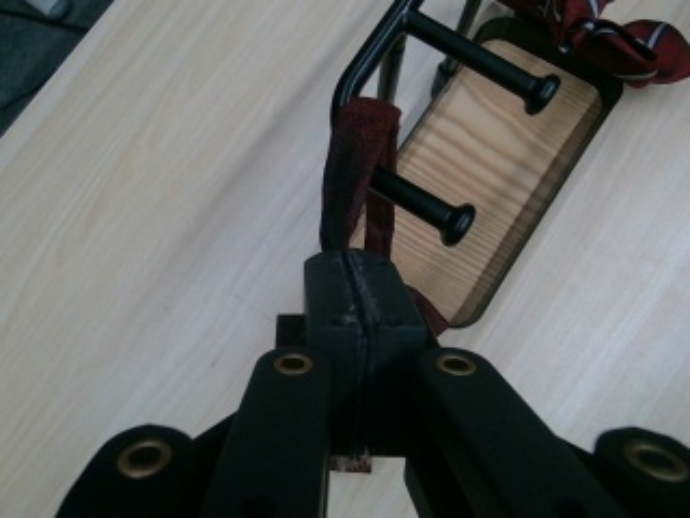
Please estimate how far the surface at x=201, y=357 lies from the surface at x=546, y=46. (Unit: cm) Round it. Tell me briefly.

Just about 32 cm.

More than 20 cm between the camera and the surface at x=684, y=331? Answer yes or no.

yes

Could you estimate how far the surface at x=471, y=311 is from the camera (cm)? Round it. Tell me briefly.

It's roughly 31 cm from the lens.

What depth would a depth sensor at the camera report for the surface at x=205, y=266 (cm)? Round it. Tell me briefly.

Somewhere near 33 cm.

